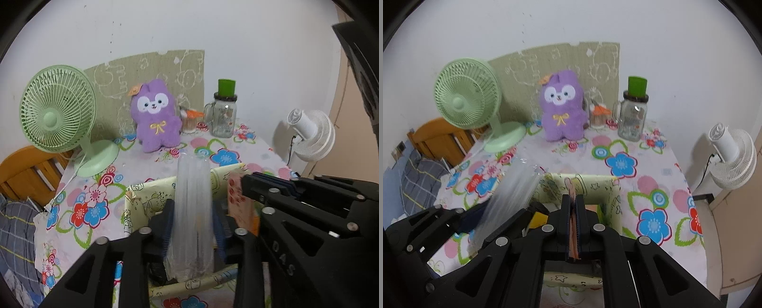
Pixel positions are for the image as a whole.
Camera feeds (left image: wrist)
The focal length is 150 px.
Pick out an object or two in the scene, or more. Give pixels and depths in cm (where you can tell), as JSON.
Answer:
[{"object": "pale yellow cartoon-print box", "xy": [152, 192], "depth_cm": 21.4}, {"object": "purple plush toy", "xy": [156, 119], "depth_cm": 38.0}, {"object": "small cup", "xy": [190, 122], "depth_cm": 46.0}, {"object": "packet", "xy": [236, 199]}, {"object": "green desk fan", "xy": [57, 111]}, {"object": "green lid", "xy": [226, 88], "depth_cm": 36.4}]

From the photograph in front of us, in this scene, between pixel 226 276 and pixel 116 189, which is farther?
pixel 116 189

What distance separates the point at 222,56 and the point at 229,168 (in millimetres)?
427

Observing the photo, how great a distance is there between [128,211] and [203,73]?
47.6cm

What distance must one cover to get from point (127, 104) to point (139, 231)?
470mm

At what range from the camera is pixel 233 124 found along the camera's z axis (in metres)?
0.435

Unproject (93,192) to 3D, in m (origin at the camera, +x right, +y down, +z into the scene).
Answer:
(-0.252, 0.068, 0.310)

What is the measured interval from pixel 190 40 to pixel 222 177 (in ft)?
1.433

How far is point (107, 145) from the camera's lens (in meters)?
0.421

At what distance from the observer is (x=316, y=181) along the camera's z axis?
8.8cm

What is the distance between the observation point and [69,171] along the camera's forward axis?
14.37 inches

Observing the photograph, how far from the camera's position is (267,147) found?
1.409ft

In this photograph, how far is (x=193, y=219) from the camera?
0.105 m

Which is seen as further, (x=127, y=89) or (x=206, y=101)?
(x=206, y=101)

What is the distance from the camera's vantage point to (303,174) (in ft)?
3.576

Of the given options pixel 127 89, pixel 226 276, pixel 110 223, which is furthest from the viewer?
pixel 127 89

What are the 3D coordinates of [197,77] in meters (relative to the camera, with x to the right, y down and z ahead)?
(0.023, -0.305, 0.437)

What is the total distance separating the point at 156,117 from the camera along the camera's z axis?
38.0 centimetres
